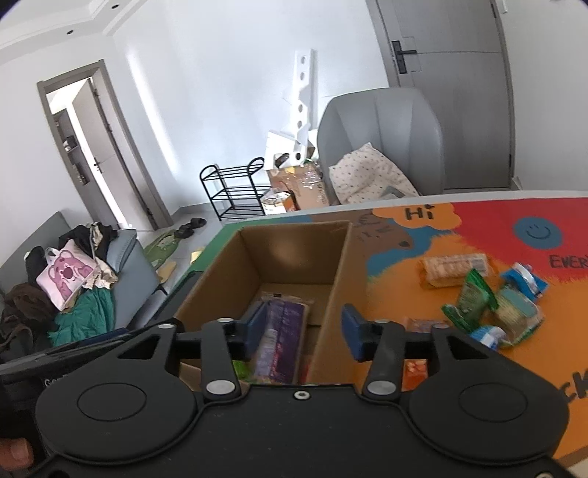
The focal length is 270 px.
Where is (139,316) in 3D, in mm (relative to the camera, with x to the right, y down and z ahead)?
(-1087, 490, 1560)

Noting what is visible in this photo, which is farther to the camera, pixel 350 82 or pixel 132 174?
pixel 132 174

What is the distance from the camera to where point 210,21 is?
153.9 centimetres

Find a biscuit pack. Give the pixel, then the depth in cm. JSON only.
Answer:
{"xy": [454, 270], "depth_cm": 29.9}

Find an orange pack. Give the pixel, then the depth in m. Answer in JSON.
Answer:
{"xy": [417, 367], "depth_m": 0.216}

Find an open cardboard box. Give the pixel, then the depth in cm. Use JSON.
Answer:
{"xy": [294, 250], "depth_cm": 35.2}

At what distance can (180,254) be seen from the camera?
2.175 m

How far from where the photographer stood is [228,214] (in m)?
2.513

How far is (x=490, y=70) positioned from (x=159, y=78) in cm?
268.5

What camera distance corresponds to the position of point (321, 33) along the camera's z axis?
56.66 inches

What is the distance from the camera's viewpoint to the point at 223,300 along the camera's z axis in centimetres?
32.1

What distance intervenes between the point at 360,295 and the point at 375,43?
5.839ft

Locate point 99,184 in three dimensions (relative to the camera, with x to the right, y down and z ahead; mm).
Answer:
(-2723, -779, 2895)

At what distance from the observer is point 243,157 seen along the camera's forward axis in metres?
2.235

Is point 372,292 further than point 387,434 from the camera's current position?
Yes

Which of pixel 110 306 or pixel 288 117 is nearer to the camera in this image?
pixel 110 306

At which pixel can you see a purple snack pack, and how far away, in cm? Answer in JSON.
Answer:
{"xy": [280, 331], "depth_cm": 27.7}

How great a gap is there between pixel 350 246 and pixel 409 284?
0.118 m

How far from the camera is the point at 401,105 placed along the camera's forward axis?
2.877 feet

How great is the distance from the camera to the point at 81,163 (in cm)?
275.8

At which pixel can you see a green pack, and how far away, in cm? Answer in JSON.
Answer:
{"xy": [472, 300], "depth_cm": 24.1}

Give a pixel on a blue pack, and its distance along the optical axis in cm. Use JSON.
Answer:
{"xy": [525, 281], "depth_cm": 23.9}

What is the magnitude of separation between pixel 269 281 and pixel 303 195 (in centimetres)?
154.3
